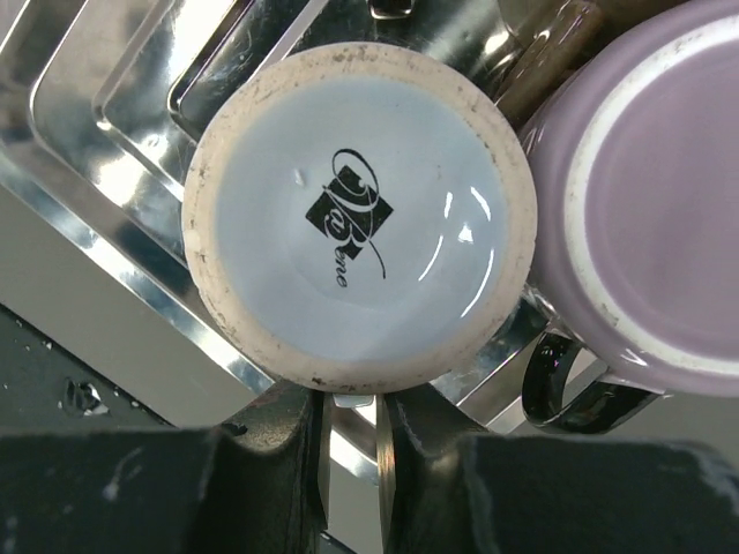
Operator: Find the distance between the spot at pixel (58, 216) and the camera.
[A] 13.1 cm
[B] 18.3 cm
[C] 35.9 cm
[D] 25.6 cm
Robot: B
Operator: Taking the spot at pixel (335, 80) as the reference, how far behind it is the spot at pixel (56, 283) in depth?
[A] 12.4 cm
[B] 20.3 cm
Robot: A
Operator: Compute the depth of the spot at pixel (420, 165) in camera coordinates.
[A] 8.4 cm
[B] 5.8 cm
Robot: A
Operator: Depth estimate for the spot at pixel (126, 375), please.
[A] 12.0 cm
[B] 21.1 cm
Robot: B
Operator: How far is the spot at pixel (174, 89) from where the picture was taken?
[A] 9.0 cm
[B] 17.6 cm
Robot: B
